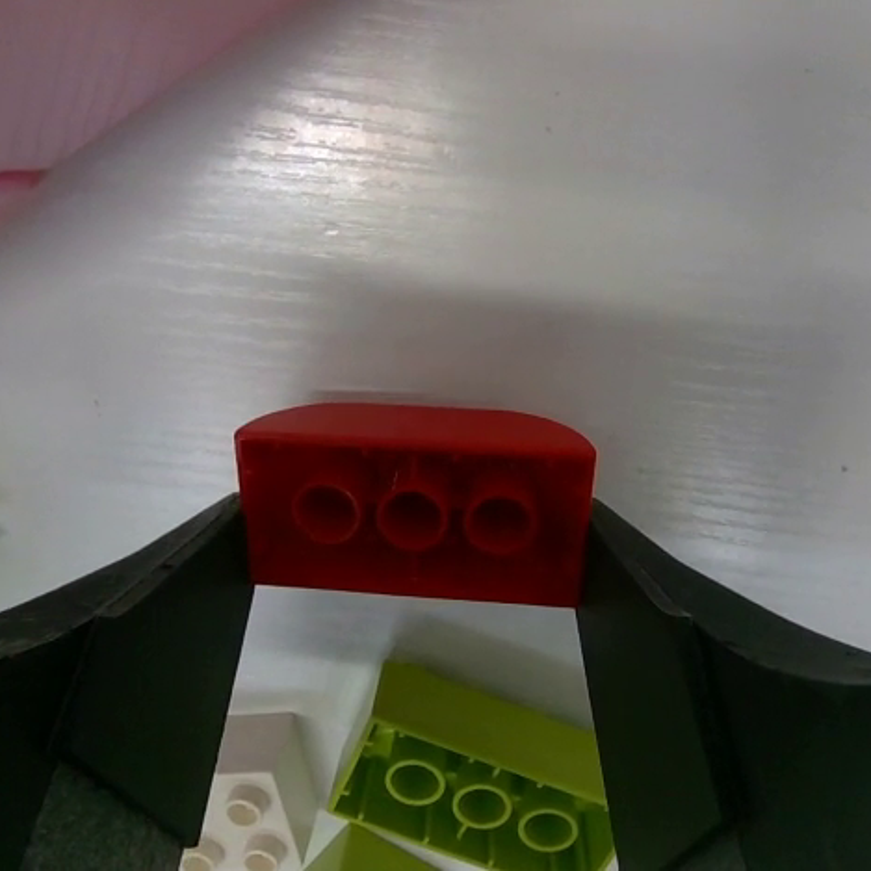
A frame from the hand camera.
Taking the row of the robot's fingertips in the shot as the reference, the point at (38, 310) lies above it.
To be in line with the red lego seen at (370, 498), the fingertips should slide 0.7 cm to the left.
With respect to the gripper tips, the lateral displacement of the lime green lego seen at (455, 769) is 0.9 cm to the right.
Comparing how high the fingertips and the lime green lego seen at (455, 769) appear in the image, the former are higher.
